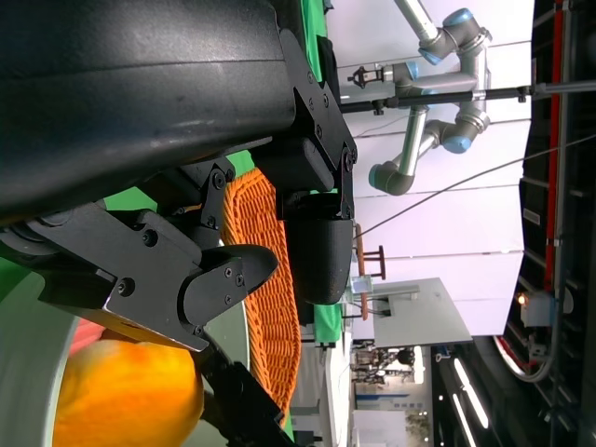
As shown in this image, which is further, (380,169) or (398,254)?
(398,254)

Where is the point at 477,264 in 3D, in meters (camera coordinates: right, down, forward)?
(1.025, 0.236, 2.148)

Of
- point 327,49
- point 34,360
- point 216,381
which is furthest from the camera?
point 327,49

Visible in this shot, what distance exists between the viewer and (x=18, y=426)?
0.398 ft

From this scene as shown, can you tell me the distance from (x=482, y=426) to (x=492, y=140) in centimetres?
525.7

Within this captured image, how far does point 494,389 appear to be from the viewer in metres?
5.34

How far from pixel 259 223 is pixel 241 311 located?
21.0cm

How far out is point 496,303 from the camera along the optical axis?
2283 mm

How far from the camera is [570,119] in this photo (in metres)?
3.66

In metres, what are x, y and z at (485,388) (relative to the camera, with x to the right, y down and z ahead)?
(2.789, 2.529, 5.544)

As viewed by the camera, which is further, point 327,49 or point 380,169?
point 380,169

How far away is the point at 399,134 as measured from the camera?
6.554 feet

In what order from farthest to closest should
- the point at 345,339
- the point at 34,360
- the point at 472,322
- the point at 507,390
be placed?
1. the point at 507,390
2. the point at 472,322
3. the point at 345,339
4. the point at 34,360

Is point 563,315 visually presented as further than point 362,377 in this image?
No

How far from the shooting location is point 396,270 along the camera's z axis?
223.1cm

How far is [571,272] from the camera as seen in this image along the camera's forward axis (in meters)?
4.28

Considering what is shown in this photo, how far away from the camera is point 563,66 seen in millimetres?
3459

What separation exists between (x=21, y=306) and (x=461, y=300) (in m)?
2.46

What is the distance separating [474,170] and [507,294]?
32.42 inches

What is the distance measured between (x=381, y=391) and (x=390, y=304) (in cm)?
479.7

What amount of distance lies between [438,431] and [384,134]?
5.59 m

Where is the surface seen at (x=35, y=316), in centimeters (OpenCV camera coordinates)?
(-10.7, 3.7, 14.4)

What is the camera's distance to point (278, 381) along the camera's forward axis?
49.5cm
